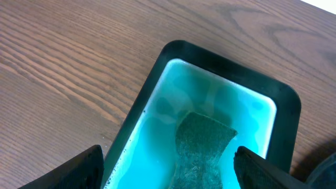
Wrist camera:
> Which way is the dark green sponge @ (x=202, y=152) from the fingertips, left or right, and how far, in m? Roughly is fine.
right 0.04
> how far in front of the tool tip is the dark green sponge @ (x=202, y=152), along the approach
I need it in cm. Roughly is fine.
7
